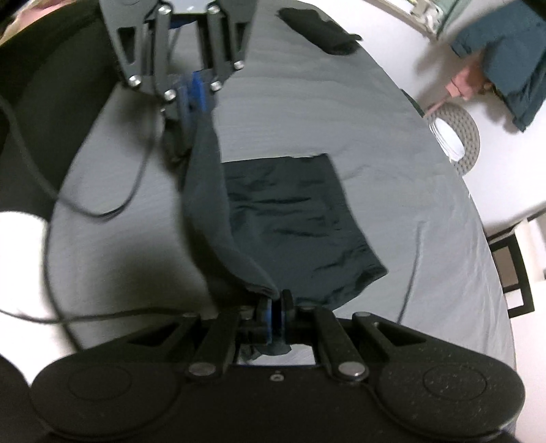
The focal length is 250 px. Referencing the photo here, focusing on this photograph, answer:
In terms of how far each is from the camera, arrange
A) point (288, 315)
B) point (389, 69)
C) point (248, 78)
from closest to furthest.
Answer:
point (288, 315)
point (248, 78)
point (389, 69)

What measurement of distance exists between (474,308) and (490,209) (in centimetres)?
129.3

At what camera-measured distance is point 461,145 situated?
1.040 m

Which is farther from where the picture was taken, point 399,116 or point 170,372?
point 399,116

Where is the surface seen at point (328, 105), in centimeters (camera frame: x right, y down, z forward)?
(7.8, -20.2, 34.4)

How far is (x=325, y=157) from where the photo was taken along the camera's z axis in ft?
0.957

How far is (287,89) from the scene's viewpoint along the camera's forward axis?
328 mm

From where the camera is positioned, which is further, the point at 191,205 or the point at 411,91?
the point at 411,91

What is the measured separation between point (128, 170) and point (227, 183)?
99 millimetres

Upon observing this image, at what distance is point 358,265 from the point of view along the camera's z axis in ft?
0.772

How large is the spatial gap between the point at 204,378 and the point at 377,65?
69.0cm

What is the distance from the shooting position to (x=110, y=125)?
210 mm

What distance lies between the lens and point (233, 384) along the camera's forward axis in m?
0.051

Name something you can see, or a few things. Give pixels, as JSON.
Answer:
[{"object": "black cable", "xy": [104, 214]}]

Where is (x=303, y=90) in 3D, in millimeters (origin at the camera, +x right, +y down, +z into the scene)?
(39, -225, 339)

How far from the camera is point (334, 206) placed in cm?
25.1

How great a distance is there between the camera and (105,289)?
166 millimetres

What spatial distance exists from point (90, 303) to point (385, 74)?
69.4 cm
